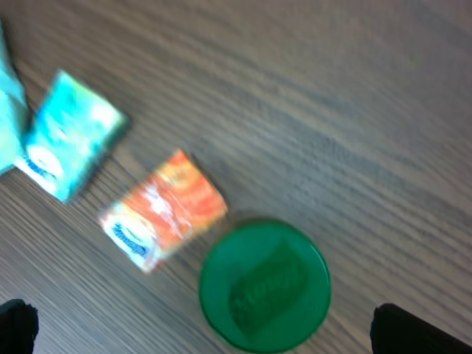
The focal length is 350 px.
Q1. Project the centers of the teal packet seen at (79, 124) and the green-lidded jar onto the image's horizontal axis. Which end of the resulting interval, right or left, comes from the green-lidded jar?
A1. Right.

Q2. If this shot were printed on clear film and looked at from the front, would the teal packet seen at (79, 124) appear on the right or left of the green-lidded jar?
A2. Left.

